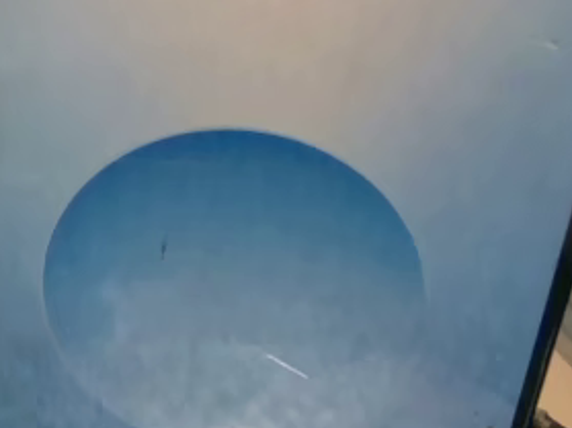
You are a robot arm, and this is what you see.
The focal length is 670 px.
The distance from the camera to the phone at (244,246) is 7.8 centimetres.
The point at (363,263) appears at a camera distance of 7.9 centimetres.
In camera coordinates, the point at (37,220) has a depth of 7.6 centimetres.
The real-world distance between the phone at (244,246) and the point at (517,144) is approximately 3.2 centimetres.
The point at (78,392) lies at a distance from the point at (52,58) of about 4.4 centimetres.
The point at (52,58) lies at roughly 6.8 centimetres from the camera.
